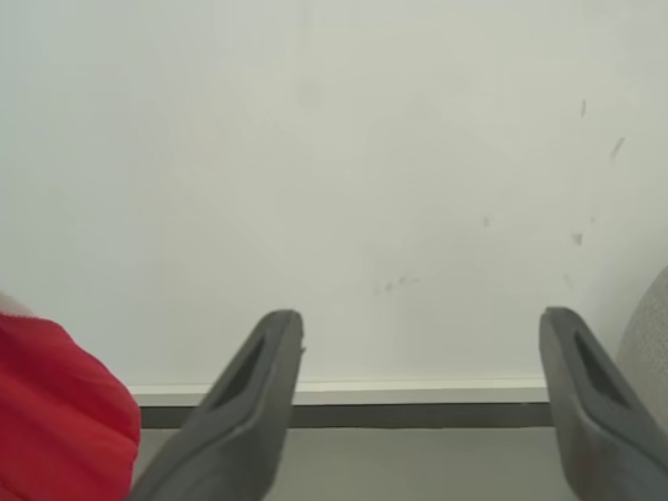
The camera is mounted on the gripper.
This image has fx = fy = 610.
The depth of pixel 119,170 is 26 in.
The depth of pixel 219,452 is 3 in.
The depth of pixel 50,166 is 26 in.
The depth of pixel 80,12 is 23 in.
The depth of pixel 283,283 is 26 in.
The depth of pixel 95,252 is 28 in.
